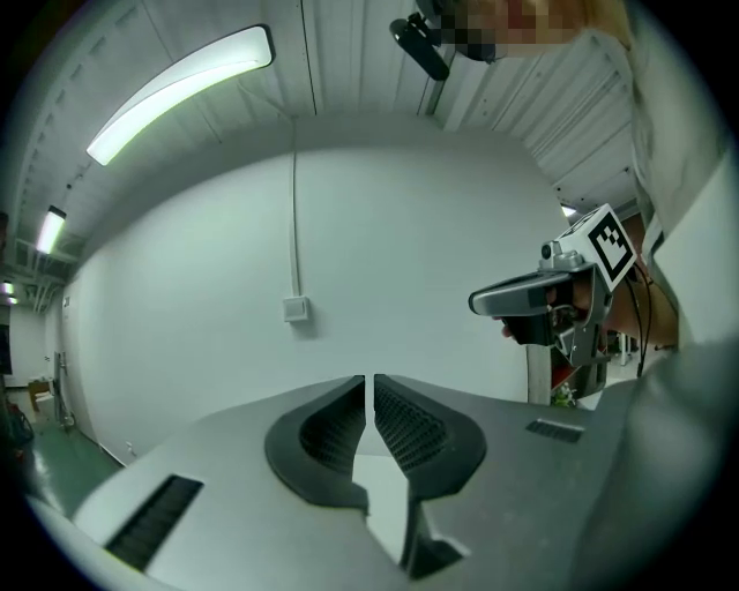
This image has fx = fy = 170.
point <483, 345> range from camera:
26 inches
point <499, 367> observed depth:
26 inches
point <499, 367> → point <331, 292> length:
32 inches
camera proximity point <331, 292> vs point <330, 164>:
Point <331, 292>
